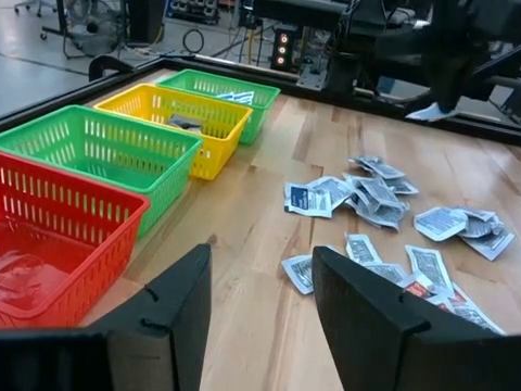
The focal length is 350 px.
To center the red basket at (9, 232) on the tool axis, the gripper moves 7.5 inches to the left and 2.6 inches down.
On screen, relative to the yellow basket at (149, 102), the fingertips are lower.
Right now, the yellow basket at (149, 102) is 16.4 inches from the gripper tips.
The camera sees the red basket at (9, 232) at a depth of 11.1 inches.
